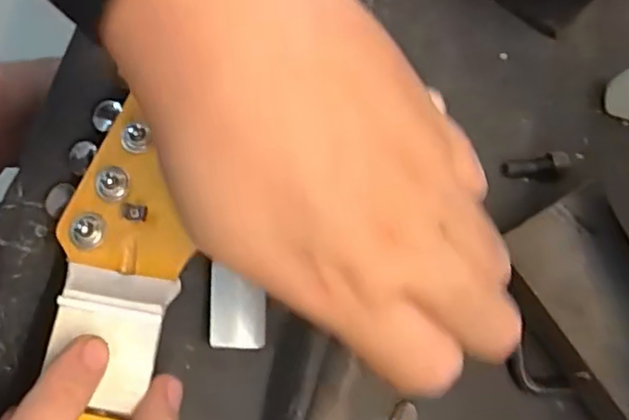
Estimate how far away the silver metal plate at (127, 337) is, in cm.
24.2
